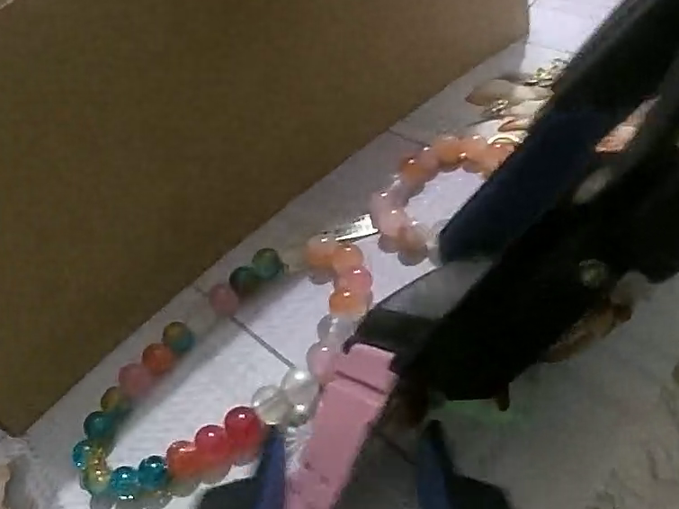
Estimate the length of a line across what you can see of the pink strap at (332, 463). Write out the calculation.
Actual size ~ 1.1 cm
Opposite edges: (303, 450), (353, 473)
Apparent size = sqrt((353 - 303)**2 + (473 - 450)**2) = 55 px
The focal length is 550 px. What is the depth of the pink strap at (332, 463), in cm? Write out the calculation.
Distance from the camera = focal length * actual size / apparent size = 550 * 1.1 / 55 = 11.0 cm
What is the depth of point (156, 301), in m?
0.173
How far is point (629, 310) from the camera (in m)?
0.132
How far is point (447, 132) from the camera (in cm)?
19.9
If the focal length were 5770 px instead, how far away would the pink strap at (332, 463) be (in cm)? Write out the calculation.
Distance from the camera = focal length * actual size / apparent size = 5770 * 1.1 / 55 = 115.4 cm
